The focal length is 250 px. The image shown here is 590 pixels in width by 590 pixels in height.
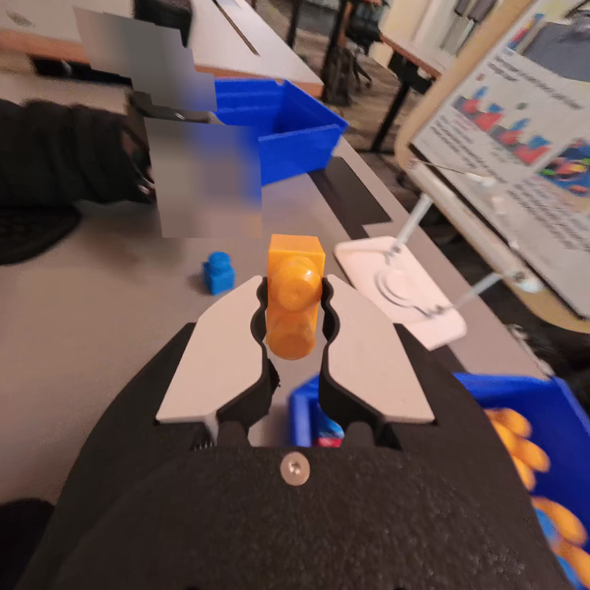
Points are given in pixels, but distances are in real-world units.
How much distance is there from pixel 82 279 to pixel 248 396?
349 mm

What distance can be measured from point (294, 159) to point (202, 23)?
729 millimetres

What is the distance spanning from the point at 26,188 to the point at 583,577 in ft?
2.242

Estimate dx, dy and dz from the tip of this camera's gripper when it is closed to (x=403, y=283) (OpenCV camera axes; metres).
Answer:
(0.187, -0.012, 0.284)

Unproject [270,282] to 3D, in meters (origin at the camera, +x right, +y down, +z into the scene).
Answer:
(-0.013, -0.007, 0.135)

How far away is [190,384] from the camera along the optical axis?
7.0 cm

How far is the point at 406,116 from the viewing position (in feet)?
10.731

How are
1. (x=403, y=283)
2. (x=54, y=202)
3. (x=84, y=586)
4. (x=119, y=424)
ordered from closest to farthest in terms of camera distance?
1. (x=84, y=586)
2. (x=119, y=424)
3. (x=54, y=202)
4. (x=403, y=283)

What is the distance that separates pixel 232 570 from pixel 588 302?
32.2 centimetres

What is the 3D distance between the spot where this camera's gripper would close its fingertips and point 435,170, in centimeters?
29.3

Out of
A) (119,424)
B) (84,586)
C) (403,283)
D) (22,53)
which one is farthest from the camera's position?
(22,53)

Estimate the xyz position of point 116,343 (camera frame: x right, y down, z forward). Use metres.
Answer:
(-0.200, 0.054, 0.278)

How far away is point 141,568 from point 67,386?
293 millimetres

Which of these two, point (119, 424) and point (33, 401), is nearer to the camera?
point (119, 424)

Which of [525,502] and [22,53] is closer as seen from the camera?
[525,502]

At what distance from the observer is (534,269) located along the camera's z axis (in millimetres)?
246

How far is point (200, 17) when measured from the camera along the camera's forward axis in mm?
818

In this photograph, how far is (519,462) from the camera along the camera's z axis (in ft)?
0.834

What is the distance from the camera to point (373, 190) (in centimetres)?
59.9

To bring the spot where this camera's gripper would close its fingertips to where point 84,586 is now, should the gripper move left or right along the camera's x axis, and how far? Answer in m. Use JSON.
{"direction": "left", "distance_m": 0.031}

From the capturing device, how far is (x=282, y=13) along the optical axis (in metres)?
4.030

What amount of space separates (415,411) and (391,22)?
20.885ft

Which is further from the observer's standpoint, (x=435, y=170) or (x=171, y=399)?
(x=435, y=170)

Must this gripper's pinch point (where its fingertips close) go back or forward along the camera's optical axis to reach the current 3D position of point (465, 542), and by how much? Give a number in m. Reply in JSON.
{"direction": "back", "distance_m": 0.103}

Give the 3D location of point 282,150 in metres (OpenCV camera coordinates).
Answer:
(-0.023, -0.264, 0.450)

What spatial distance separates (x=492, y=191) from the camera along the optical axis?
0.894 ft

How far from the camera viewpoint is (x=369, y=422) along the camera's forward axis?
64 mm
